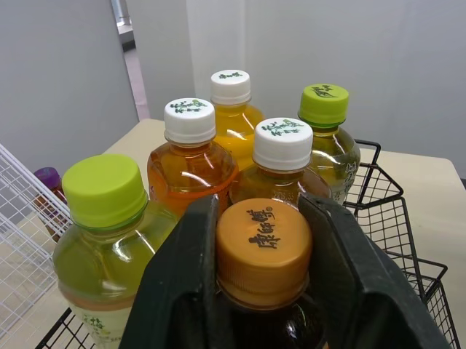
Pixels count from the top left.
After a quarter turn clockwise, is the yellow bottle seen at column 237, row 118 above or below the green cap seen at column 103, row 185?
below
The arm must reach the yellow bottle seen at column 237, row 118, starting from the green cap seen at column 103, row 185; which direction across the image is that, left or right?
right
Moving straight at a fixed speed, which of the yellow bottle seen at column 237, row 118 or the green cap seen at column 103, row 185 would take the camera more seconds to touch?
the yellow bottle
